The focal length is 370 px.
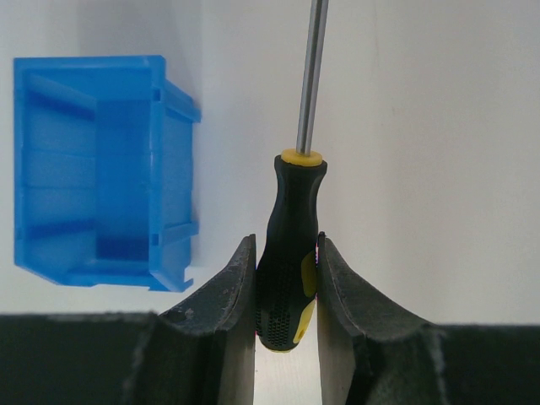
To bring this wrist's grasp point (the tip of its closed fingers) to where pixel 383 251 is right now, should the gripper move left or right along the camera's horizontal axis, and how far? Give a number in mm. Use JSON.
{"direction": "right", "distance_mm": 126}

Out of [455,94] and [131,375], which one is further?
[455,94]

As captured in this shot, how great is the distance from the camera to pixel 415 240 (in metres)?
0.416

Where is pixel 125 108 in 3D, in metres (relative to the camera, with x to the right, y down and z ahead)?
(-0.181, -0.118, 0.467)

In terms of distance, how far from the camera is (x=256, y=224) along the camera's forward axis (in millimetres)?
446

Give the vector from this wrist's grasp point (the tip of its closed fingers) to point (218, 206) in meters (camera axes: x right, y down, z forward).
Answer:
(-0.071, -0.012, 0.304)

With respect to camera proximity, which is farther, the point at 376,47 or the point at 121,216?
the point at 121,216

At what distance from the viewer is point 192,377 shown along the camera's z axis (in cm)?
4.3

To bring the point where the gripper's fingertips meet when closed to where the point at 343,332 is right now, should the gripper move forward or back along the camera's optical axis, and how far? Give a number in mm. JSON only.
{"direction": "back", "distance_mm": 87}

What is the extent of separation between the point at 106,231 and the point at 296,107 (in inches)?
11.27

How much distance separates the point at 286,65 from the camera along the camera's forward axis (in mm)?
434

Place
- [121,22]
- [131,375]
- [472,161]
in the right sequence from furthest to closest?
1. [121,22]
2. [472,161]
3. [131,375]

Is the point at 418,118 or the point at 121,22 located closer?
the point at 418,118

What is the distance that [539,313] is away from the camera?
1.300 feet

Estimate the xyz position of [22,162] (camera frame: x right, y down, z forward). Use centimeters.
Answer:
(-24.2, -3.9, 36.9)

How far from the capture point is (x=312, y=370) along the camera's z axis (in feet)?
1.440

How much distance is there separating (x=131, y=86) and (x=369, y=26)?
280mm

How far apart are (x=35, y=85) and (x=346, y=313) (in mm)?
422

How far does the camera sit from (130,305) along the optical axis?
18.76 inches

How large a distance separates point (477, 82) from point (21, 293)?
0.631 metres

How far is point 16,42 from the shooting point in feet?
1.610

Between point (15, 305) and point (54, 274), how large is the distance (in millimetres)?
150

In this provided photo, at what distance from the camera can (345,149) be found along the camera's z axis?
0.426 meters

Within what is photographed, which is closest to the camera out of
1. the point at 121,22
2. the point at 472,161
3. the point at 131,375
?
the point at 131,375

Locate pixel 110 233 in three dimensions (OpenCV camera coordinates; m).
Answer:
(-0.202, 0.039, 0.476)

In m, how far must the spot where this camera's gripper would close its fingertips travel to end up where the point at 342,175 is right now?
0.293

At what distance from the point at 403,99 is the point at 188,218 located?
29.1cm
